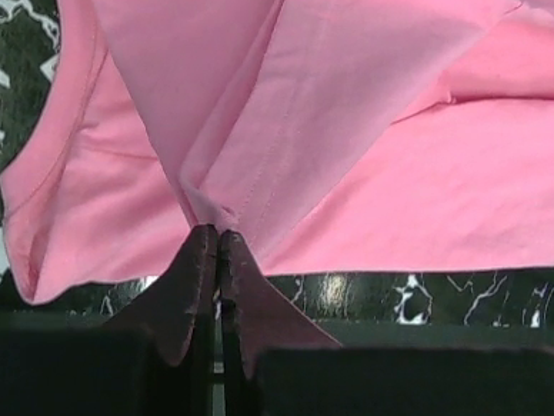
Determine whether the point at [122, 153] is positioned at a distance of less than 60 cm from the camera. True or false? true
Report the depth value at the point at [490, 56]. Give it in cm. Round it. The camera is 33 cm from the point at [490, 56].
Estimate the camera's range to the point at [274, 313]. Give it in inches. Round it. I'd estimate 3 in.
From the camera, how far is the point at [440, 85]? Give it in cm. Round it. Estimated at 32 cm.
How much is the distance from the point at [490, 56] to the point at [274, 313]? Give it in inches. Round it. roughly 11 in
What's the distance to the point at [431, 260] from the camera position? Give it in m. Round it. The depth is 0.36 m.
